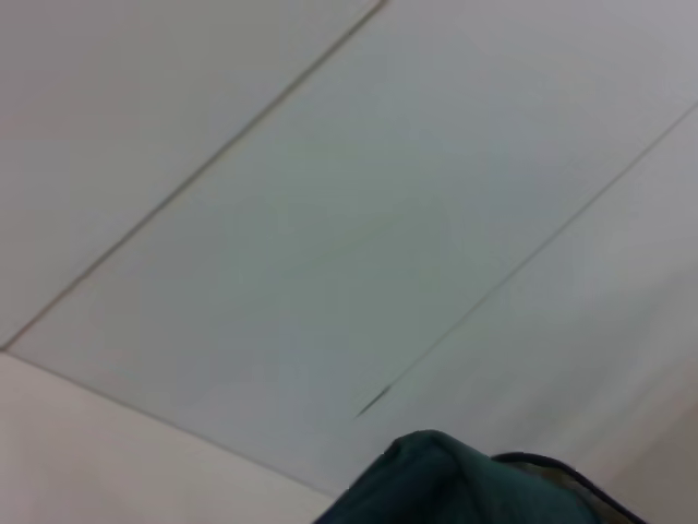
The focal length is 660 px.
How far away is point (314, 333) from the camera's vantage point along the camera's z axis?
1.920 ft

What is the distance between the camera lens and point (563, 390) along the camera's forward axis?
1.00 metres

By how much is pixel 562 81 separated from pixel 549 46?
43 millimetres

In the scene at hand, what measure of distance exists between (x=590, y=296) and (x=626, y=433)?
64.6 centimetres

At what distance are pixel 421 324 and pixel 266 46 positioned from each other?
364 millimetres

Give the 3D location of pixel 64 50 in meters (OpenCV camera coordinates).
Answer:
(-0.137, -0.106, 0.331)

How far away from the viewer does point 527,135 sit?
57.0cm

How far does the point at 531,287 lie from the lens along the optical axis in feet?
2.45

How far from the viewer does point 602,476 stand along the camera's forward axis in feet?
4.79

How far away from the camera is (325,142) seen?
0.46m

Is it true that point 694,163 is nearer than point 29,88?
No

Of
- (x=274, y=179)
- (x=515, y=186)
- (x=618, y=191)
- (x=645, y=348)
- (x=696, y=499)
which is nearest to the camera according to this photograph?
(x=274, y=179)

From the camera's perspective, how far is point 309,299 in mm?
552

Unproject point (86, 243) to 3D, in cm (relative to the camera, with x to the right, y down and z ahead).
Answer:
(-15.5, -1.3, 40.5)

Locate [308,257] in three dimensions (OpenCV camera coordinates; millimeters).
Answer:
(-27, -6, 518)

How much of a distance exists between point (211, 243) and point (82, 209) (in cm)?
9.4

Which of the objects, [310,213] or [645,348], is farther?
[645,348]

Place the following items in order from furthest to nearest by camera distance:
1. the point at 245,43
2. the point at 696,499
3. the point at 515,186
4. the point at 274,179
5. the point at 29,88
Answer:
the point at 696,499 → the point at 515,186 → the point at 274,179 → the point at 245,43 → the point at 29,88

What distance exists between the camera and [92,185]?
383 mm

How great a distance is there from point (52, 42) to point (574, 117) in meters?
0.43

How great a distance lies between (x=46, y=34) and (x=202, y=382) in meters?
0.30

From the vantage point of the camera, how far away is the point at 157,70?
0.36m

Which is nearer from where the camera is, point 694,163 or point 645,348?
point 694,163
